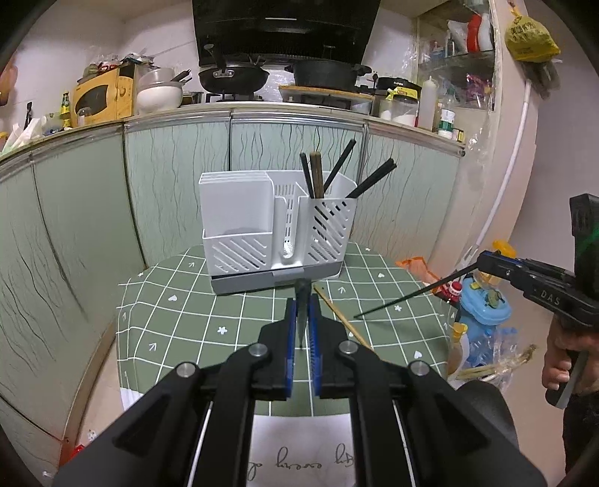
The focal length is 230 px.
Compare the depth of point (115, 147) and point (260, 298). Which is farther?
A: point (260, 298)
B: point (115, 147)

B: point (115, 147)

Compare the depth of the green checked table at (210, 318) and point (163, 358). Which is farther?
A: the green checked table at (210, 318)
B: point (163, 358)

A: the green checked table at (210, 318)

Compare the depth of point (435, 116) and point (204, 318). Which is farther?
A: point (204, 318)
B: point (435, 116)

B: point (435, 116)

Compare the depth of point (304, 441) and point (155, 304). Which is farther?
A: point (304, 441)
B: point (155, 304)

B: point (155, 304)

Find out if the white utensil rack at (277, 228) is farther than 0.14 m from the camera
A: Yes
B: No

A: Yes

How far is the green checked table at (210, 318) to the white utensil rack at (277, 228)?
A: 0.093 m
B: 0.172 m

B: 0.172 m

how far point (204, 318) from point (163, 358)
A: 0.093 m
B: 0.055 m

A: 0.093 m

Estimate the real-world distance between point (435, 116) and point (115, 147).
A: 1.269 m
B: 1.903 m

A: 1.269 m

